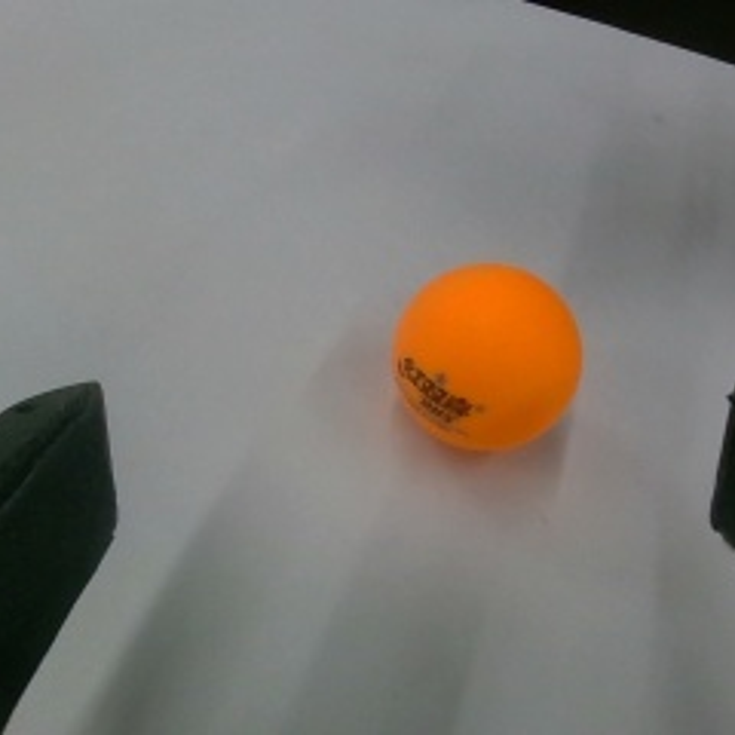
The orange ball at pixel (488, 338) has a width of 4cm.
